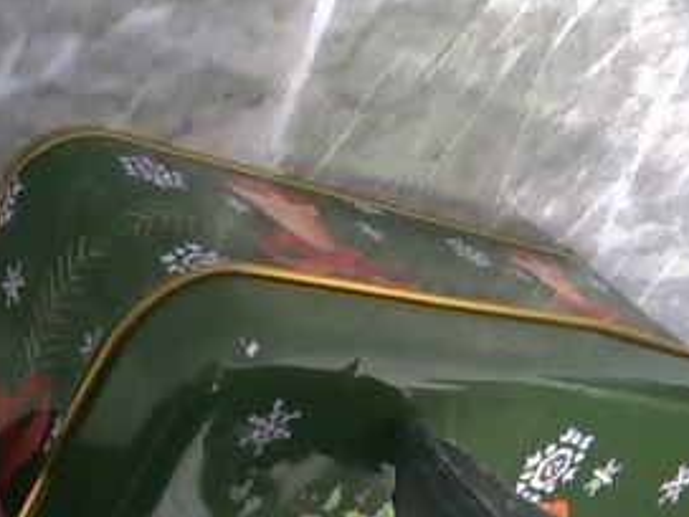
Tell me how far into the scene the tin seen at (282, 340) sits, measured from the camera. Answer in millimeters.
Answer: 126 mm, roughly.
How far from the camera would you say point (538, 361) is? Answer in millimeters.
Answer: Estimated at 166 mm.
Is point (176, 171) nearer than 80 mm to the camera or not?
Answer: No
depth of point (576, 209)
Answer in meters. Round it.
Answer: The depth is 0.25 m.
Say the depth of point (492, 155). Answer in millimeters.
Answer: I'd estimate 223 mm.
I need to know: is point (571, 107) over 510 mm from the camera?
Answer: No
